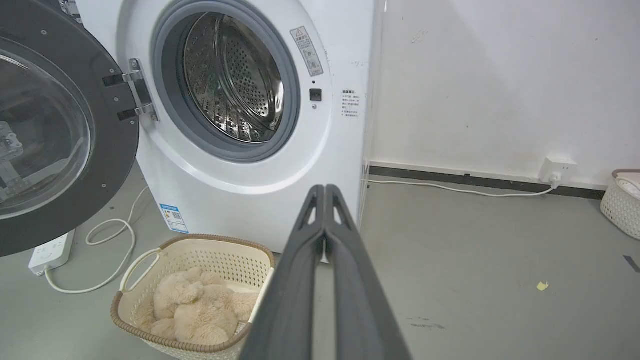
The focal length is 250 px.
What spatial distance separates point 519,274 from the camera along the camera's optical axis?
65.0 centimetres

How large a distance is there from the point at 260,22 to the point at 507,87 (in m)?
0.816

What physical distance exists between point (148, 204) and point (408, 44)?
112.1 cm

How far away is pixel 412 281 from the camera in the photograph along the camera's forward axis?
654mm

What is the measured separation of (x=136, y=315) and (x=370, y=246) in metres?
0.606

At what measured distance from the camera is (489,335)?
0.528 meters

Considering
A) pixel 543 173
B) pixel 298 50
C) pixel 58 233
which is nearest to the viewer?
pixel 298 50

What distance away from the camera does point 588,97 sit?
29.08 inches

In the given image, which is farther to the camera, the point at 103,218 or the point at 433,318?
the point at 103,218

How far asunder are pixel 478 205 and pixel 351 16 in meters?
0.842

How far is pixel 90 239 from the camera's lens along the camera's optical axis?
2.654 feet

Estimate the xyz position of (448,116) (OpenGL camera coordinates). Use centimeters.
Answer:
(47.0, 22.4, -88.2)

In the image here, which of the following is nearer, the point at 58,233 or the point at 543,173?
the point at 58,233

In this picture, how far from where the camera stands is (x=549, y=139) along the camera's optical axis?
83.4 cm

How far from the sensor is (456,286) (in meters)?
0.634

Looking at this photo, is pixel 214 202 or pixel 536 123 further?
pixel 536 123

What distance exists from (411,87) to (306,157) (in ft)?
1.844

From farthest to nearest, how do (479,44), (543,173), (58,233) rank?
(543,173), (479,44), (58,233)

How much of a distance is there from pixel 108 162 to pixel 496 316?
0.947 metres

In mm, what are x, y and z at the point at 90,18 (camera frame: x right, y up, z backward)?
(-465, 326, -473)

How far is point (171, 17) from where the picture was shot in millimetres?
446

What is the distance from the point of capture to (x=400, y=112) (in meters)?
0.919

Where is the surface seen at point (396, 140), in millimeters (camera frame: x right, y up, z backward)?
(313, 149, -979)
